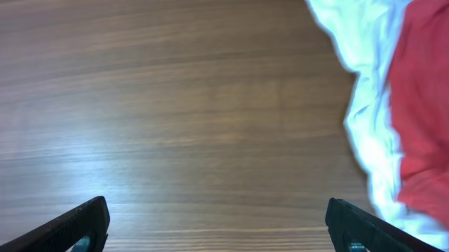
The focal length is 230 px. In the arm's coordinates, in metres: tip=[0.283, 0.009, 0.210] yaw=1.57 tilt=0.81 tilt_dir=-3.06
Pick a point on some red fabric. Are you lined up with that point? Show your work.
Red fabric: at (418, 76)
Spot straight below the gripper: (237, 213)
Error right in the picture ~ 0.263 m
Error up in the picture ~ 0.185 m
Picture right, in the arm's axes = (cos(yaw), sin(yaw)) = (cos(1.57), sin(1.57)) = (0.001, 1.000)
Picture up, in the arm's axes = (-sin(yaw), cos(yaw)) = (-1.000, 0.001)
Move = error right * picture right + error up * picture up = 0.263 * (0.001, 1.000) + 0.185 * (-1.000, 0.001) = (-0.185, 0.263) m
Goal = tip + move = (0.283, 0.009) + (-0.185, 0.263) = (0.098, 0.272) m
Length of the move = sqrt((-0.185)**2 + 0.263**2) = 0.322 m
Lined up (within 0.02 m)? 0.322 >= 0.02, so no
